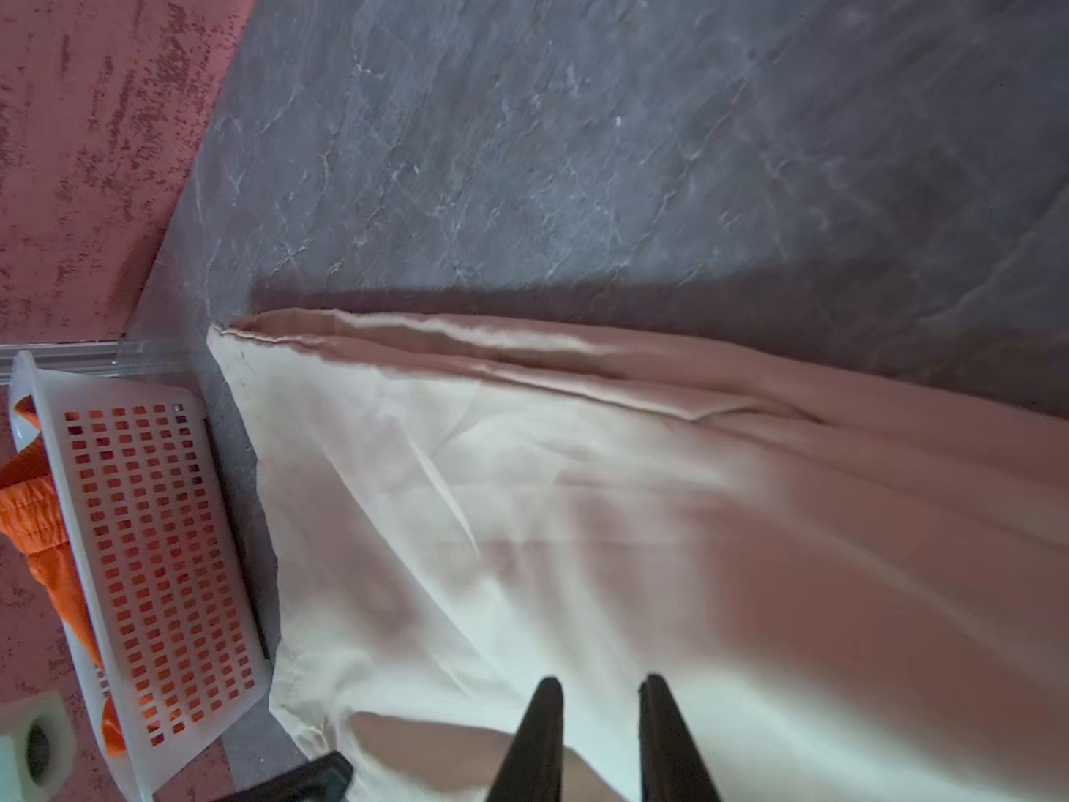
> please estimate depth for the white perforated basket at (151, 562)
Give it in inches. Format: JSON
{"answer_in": 15.8}
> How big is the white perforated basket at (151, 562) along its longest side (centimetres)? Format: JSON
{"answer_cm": 29.5}
